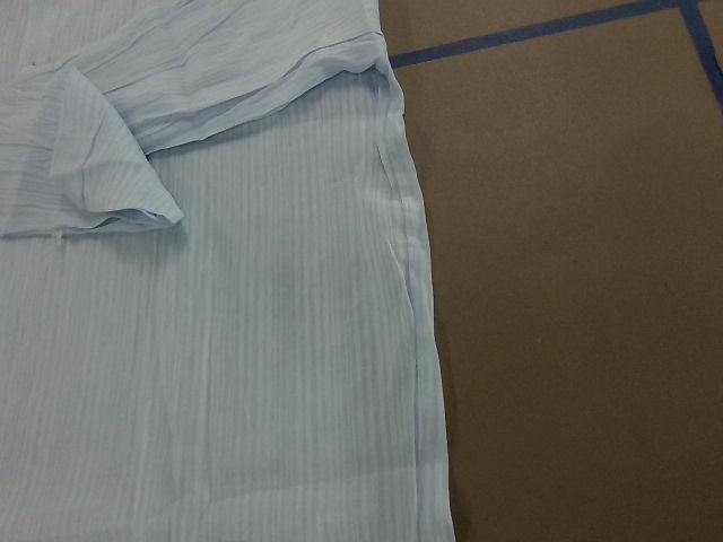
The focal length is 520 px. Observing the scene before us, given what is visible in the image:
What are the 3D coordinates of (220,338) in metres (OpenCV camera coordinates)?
(-0.081, 0.039, 0.298)

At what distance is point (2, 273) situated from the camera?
34.0 centimetres

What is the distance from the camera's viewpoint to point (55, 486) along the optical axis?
287 mm

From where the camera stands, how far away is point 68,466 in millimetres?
289

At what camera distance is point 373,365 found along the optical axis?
0.28 meters

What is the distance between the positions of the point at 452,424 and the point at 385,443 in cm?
3.5

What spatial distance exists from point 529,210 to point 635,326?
0.08 m

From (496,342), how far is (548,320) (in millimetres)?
29

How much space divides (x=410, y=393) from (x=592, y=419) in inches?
3.45

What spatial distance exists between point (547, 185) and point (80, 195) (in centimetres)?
28.5

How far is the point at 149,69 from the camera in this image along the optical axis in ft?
1.23

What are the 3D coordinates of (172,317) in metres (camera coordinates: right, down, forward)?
(-0.112, 0.029, 0.308)

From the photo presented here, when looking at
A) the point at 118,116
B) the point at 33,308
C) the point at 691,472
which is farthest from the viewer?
the point at 118,116

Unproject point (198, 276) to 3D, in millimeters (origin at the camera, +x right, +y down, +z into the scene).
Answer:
(-99, 4, 314)

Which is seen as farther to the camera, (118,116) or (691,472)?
(118,116)

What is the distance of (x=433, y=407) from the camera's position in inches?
10.36

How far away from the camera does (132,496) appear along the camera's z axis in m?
0.28

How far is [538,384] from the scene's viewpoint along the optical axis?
0.26 meters

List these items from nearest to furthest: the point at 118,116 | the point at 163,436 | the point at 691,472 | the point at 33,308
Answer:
the point at 691,472, the point at 163,436, the point at 33,308, the point at 118,116

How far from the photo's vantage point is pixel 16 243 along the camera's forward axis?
34.7 centimetres

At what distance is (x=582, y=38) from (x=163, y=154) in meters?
0.28

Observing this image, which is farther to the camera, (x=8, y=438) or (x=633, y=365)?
(x=8, y=438)

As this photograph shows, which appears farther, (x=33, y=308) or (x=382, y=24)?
(x=382, y=24)
